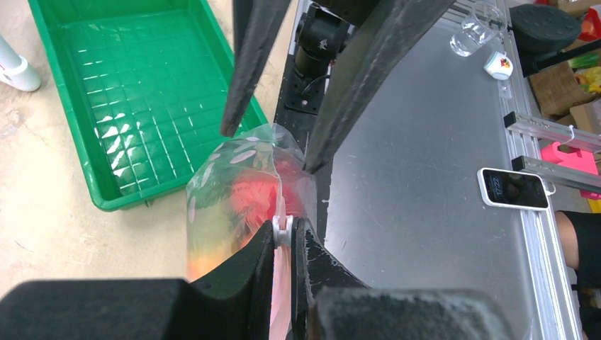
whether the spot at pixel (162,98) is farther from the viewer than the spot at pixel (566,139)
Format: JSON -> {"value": false}
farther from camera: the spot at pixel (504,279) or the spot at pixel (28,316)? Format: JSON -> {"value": "spot at pixel (504,279)"}
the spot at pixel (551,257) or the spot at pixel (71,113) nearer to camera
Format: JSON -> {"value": "spot at pixel (71,113)"}
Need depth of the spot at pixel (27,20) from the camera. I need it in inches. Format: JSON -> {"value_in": 19.1}
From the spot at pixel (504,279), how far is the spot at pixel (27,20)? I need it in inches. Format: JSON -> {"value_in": 35.8}
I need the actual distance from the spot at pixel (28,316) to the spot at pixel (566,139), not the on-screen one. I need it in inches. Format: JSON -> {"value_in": 35.9}
